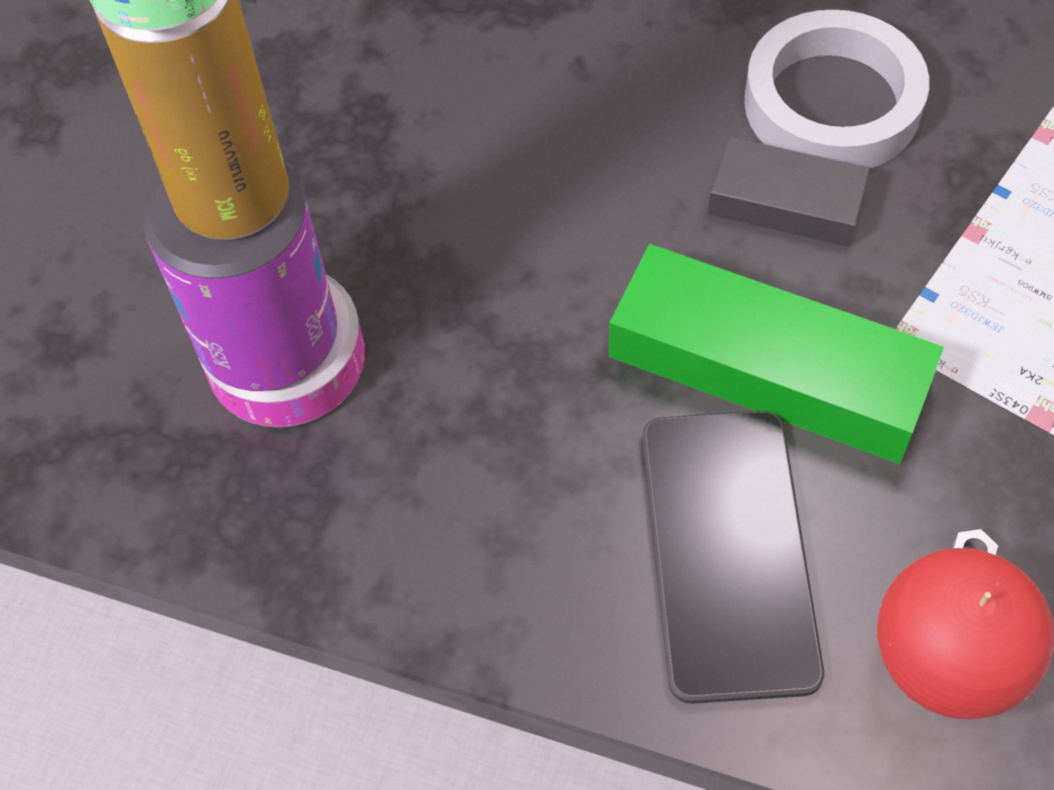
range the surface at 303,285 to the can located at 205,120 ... 5 inches
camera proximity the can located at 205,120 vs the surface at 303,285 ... the can located at 205,120
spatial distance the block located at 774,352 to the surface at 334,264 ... 10 inches
